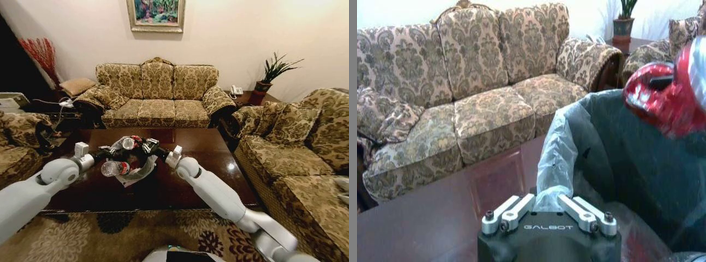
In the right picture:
(1) does the spot at pixel (565, 12) sit closer to the lens than the spot at pixel (432, 91) does
(a) Yes (b) No
Solution: (b) No
(2) Could you estimate how far the spot at pixel (454, 44) is from the camera?
(a) 0.36 m (b) 0.75 m (c) 1.56 m
Solution: (c) 1.56 m
(3) Of the spot at pixel (406, 175) and the spot at pixel (392, 39), which one is farther from the camera?
(a) the spot at pixel (392, 39) (b) the spot at pixel (406, 175)
Solution: (a) the spot at pixel (392, 39)
(4) What's the distance between the spot at pixel (406, 175) and the spot at pixel (392, 39)?
(a) 0.87 m (b) 3.78 m (c) 7.87 m (d) 1.81 m
Solution: (a) 0.87 m
